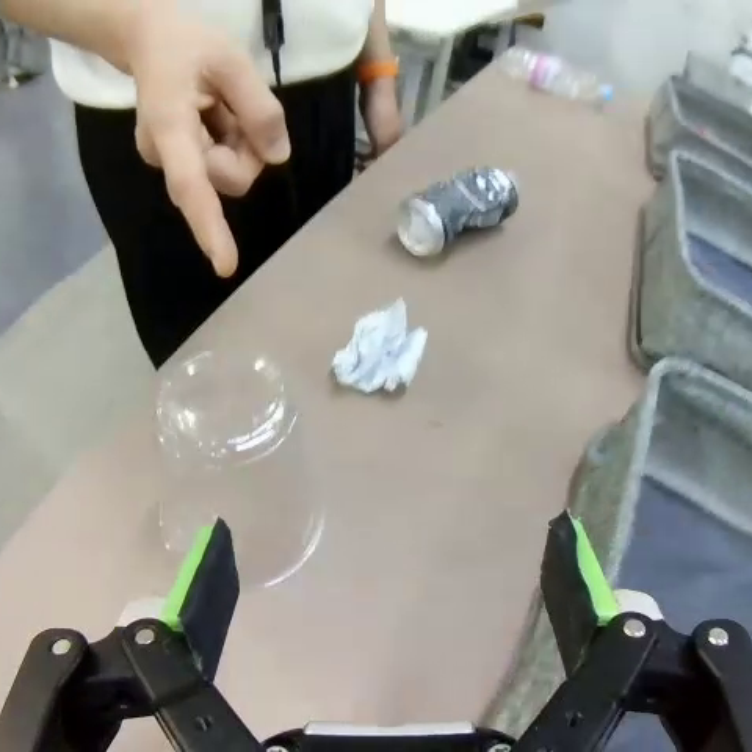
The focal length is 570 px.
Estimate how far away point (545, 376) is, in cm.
38.9
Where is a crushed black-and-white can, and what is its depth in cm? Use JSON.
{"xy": [480, 196], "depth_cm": 44.6}
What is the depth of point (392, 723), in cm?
24.0
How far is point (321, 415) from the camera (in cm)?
34.8
